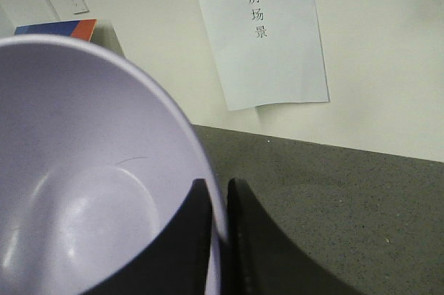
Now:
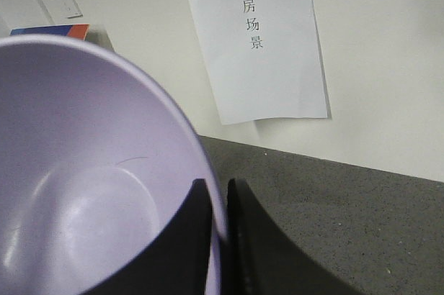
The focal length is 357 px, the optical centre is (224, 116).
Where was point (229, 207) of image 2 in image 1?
on the gripper
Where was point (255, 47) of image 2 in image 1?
[260, 36]
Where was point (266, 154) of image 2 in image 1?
[269, 140]
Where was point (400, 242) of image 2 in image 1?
[397, 215]
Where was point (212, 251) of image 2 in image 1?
on the gripper
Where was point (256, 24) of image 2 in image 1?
[261, 14]
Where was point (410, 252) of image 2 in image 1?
[407, 223]
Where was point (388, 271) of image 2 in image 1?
[387, 240]
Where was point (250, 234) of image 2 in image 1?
on the gripper
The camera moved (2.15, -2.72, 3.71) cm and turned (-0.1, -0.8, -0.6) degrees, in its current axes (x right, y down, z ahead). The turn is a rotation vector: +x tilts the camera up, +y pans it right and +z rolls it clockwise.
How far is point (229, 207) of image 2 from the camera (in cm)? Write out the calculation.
In image 1: it moves with the camera, so can't triangulate
Depth by eye ≈ 9.9 cm
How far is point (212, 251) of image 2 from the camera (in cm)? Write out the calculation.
In image 1: it moves with the camera, so can't triangulate
Depth by eye ≈ 10.5 cm
